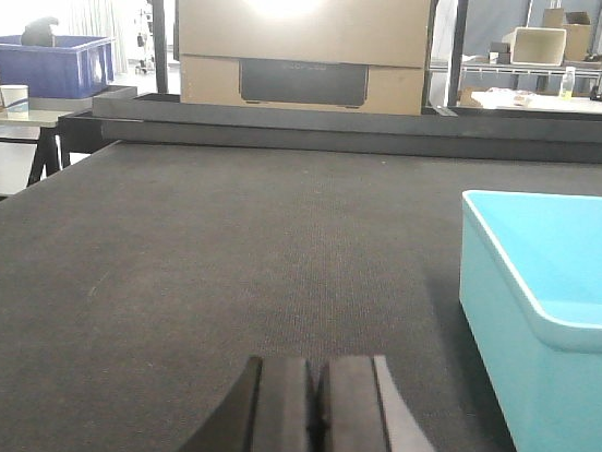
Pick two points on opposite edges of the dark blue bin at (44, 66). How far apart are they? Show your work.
Actual size ≈ 13.7 cm
Edge pixels: (44, 46), (44, 98)
Apparent size = 98 - 46 = 52 px
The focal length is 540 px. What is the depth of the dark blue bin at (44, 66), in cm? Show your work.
Distance = focal length · actual size / apparent size = 540 · 13.7 / 52 = 142.3 cm
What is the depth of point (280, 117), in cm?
99.3
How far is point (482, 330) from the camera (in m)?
0.394
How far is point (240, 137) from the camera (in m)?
1.007
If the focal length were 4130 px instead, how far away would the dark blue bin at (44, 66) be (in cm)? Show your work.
Distance = focal length · actual size / apparent size = 4130 · 13.7 / 52 = 1088.1 cm
